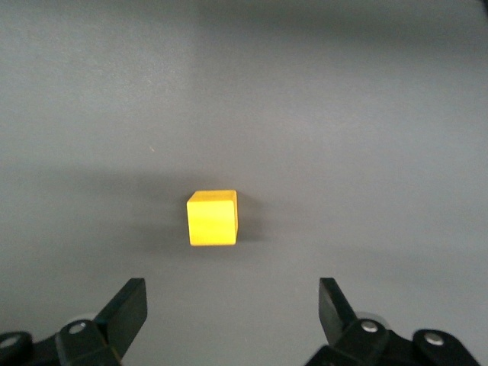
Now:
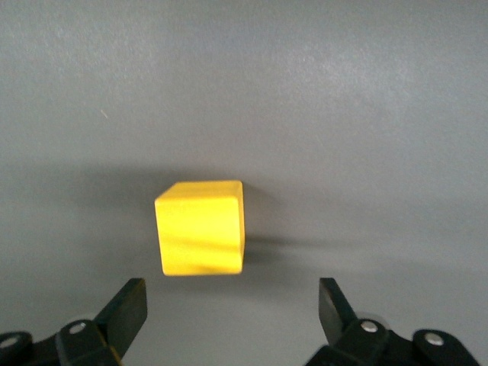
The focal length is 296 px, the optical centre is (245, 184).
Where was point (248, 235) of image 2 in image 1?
[239, 223]
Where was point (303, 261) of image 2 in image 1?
[274, 240]
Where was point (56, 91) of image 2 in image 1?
[122, 134]
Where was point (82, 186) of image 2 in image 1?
[136, 192]
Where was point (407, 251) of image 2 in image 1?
[339, 234]
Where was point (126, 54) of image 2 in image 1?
[166, 112]
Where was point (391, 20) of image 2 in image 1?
[326, 95]
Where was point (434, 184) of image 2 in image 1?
[355, 192]
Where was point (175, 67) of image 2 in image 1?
[196, 120]
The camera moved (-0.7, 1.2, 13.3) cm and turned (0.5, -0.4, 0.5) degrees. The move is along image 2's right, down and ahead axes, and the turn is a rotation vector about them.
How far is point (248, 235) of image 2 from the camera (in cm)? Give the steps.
Match in image 1: (239, 223)
Lens distortion: small
Without the rotation = (239, 223) rotated by (-0.5, 0.4, -0.5) degrees = (241, 226)
Shift in y = 226 - 235 = -9 px, too small to triangulate
Estimated depth ≈ 22.3 cm
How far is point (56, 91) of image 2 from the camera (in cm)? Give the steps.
Match in image 1: (122, 134)
Lens distortion: small
Without the rotation = (122, 134) rotated by (-0.5, 0.4, -0.5) degrees = (124, 138)
Shift in x = 124 - 56 = 68 px
Pixels from centre = 124 - 245 = -121 px
Depth = (focal length · move right - pixels from centre · move ahead) / shift = (296 · (-0.7) - (-121) · 13.3) / 68 = (-207.2 - (-1609.3)) / 68 = 1402.1 / 68 = 20.6 cm
